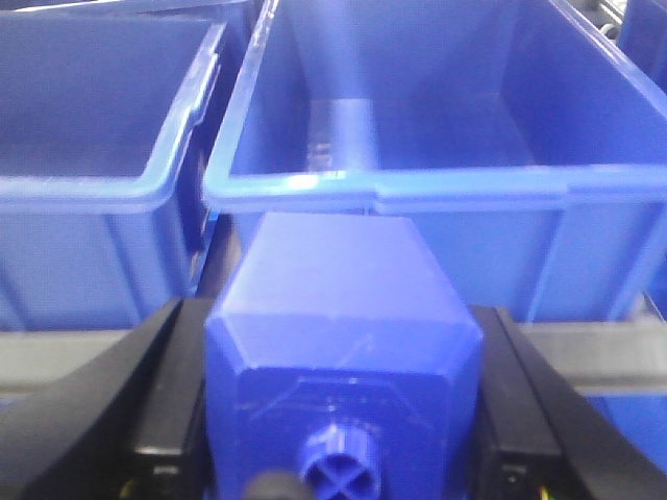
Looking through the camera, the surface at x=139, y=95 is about 64 cm away.
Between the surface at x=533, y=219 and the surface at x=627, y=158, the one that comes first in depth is the surface at x=533, y=219.
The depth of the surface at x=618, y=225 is 36 cm.
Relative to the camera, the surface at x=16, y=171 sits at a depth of 66 cm.
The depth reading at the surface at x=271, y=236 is 11 cm.
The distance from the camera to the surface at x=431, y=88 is 75 cm.
